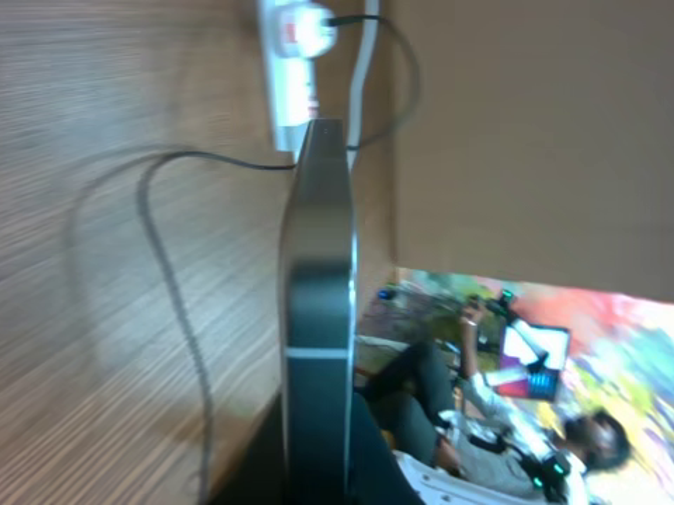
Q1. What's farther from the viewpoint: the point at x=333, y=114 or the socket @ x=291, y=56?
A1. The point at x=333, y=114

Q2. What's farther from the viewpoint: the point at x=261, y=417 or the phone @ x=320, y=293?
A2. The point at x=261, y=417

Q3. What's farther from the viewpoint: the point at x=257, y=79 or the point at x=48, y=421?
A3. The point at x=257, y=79

